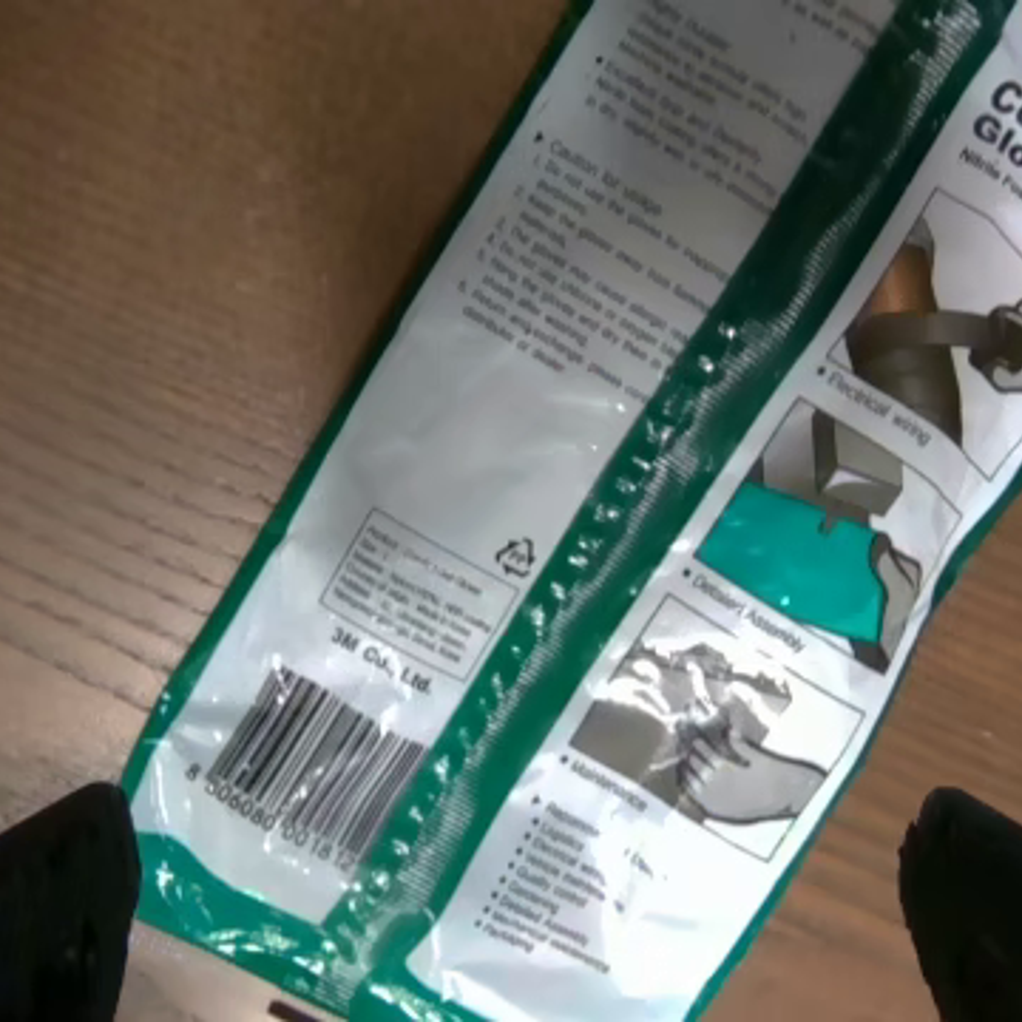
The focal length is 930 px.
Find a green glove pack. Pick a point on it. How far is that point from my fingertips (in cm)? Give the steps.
Where the fingertips would meet: at (506, 838), depth: about 9.5 cm
Green glove pack: at (833, 217), depth: about 17.8 cm
Forward = object depth - fingertip depth = 17.8 - 9.5 = 8.3 cm
Right of the fingertips: about 6.3 cm
Down from the fingertips: about -9.1 cm
Total distance = sqrt(forward^2 + right^2 + down^2) = sqrt(8.3^2 + 6.3^2 + (-9.1)^2) = 13.8 cm
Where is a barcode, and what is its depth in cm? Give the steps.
Position in the image: (310, 770)
Opposite edges: (240, 727), (387, 813)
Apparent span = sqrt((387 - 240)^2 + (813 - 727)^2) = 170 px
Real span: about 3.5 cm
Depth = focal length * real span / apparent span = 930 * 3.5 / 170 = 19.1 cm
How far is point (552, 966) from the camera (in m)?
0.201
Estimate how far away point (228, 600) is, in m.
0.191
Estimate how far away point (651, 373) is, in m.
0.183
